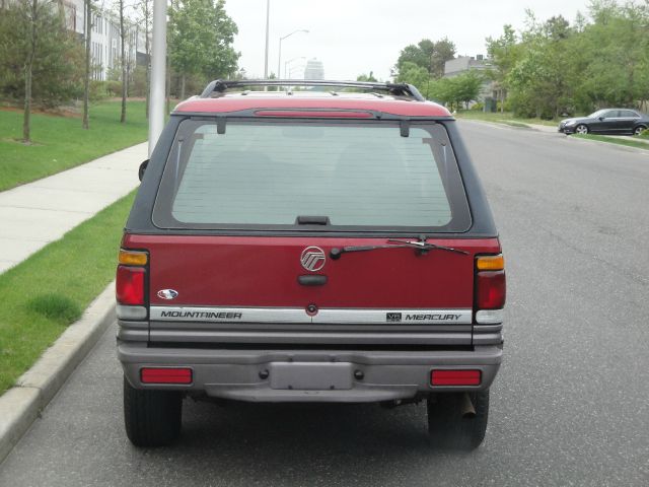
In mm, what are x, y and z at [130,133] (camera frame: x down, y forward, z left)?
(-3617, 31828, 6384)

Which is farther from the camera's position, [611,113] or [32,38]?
[611,113]

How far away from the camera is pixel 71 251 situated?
9.59 meters

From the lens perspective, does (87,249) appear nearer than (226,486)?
No

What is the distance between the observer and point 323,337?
4.12 metres

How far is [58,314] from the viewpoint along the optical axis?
699cm

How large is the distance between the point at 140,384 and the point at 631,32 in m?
63.0

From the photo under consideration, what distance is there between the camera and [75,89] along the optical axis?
114ft

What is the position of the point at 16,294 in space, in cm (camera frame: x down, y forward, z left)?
(39, 746, 237)

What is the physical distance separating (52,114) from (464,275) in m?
35.3

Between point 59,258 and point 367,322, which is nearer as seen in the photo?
point 367,322

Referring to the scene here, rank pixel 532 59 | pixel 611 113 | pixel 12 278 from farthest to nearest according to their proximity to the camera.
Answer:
1. pixel 532 59
2. pixel 611 113
3. pixel 12 278

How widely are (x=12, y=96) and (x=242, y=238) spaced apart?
1302 inches

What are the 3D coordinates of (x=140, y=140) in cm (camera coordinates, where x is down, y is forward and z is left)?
(-310, 2916, 554)

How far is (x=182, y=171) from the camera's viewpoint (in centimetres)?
423

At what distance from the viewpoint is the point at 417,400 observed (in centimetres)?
436

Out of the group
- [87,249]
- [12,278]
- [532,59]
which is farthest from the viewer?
[532,59]

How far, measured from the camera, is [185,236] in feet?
13.3

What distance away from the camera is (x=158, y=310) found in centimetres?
411

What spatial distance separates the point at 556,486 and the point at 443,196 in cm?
144

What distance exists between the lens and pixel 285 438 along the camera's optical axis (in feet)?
16.5

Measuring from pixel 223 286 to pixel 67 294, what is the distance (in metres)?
3.89

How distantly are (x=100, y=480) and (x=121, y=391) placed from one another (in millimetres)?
1407
